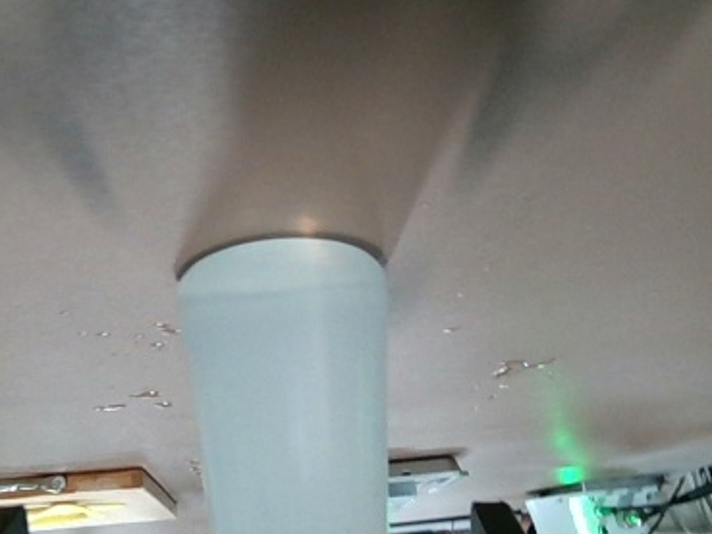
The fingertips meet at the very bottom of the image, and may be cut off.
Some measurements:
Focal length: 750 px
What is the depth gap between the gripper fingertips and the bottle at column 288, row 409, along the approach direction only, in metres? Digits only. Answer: 0.051
